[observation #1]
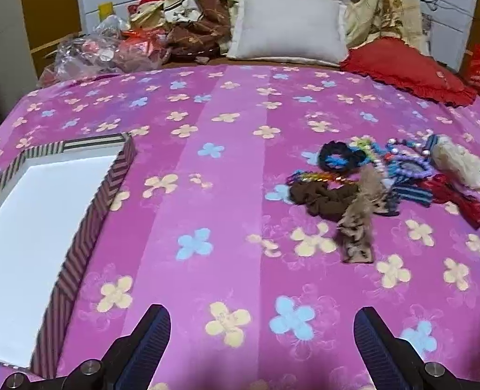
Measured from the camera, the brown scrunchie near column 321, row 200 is 0.295 meters away.
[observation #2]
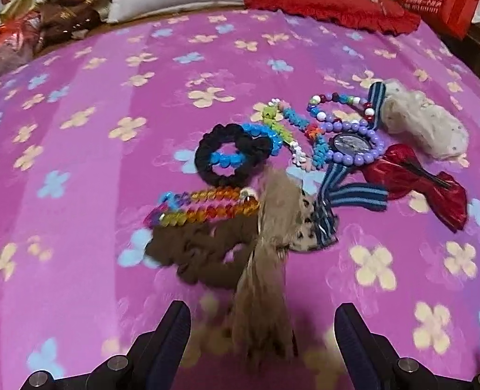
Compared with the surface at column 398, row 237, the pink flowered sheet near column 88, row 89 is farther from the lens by 0.144 meters.
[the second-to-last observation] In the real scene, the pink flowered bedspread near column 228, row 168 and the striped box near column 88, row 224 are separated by 0.184 meters, point to point.
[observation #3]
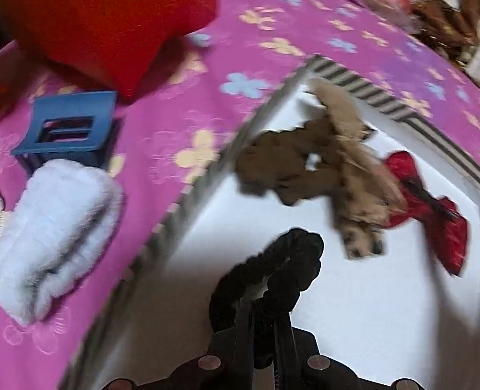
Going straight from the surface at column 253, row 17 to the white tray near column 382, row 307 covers 0.344 meters.
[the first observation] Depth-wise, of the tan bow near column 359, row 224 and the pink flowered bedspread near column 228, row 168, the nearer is the tan bow.
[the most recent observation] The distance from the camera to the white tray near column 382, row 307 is 0.145 meters.
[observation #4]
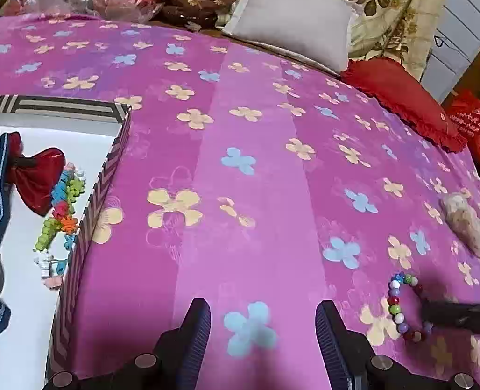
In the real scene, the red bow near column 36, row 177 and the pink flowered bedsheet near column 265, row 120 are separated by 0.273 meters, point to point.
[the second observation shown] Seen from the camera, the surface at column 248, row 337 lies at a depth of 0.138 meters.
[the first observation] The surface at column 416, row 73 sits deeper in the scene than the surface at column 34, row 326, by 0.440 meters.
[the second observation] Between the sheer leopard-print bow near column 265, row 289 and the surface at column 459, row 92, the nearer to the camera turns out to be the sheer leopard-print bow near column 265, row 289.
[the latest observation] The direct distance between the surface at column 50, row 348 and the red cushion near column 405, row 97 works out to 0.850 meters.
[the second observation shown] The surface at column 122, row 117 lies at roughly 0.295 meters from the camera.
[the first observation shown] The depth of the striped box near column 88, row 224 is 0.264 meters.
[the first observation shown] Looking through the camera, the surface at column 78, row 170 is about 0.383 meters away.
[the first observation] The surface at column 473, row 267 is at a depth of 0.237 meters.
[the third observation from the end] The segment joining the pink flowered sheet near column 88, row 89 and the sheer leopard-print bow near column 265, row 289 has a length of 0.365 meters.
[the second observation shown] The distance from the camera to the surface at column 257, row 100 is 0.306 meters.
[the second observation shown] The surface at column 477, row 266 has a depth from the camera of 0.182 meters.
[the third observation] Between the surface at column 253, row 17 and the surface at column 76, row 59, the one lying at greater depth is the surface at column 253, row 17.
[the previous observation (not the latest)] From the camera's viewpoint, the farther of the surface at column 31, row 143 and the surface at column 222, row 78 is the surface at column 222, row 78.
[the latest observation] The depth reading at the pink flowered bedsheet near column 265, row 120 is 0.363 meters.
